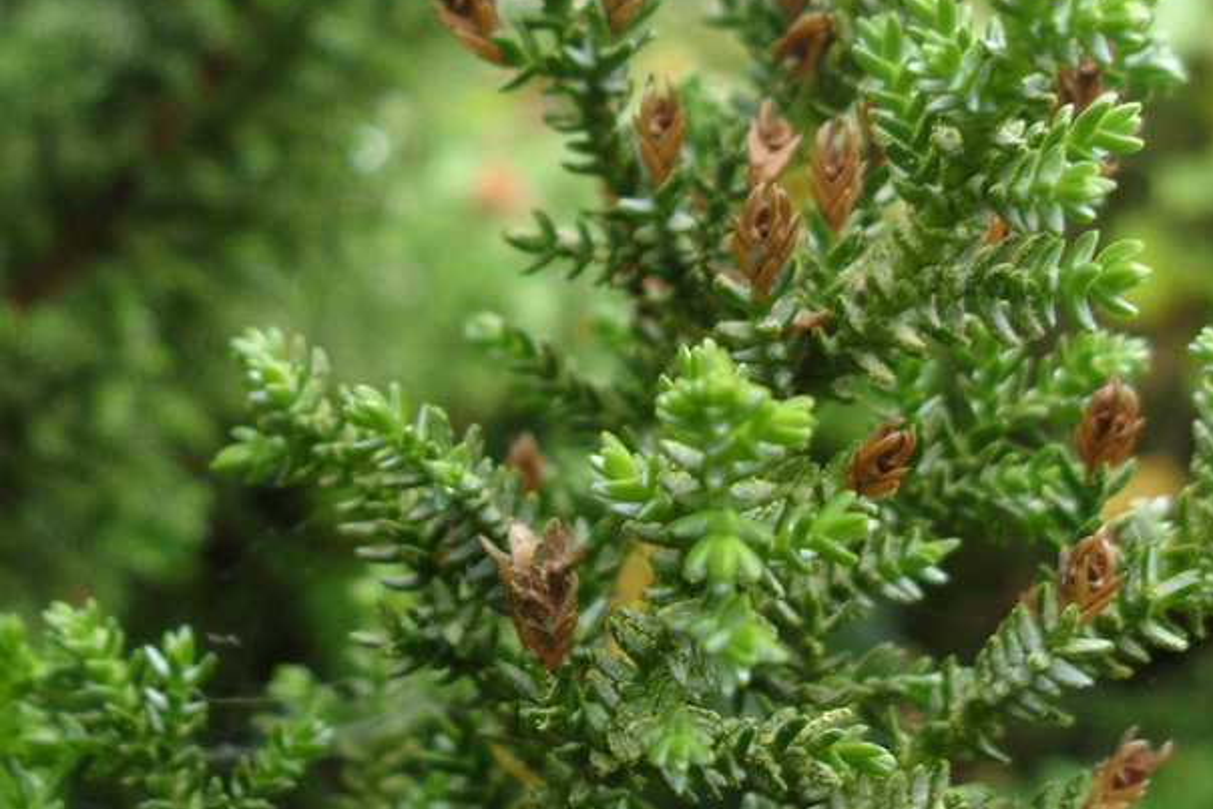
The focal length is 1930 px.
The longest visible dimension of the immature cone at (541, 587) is 1.2 centimetres.
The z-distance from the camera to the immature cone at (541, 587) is 16.6 centimetres.
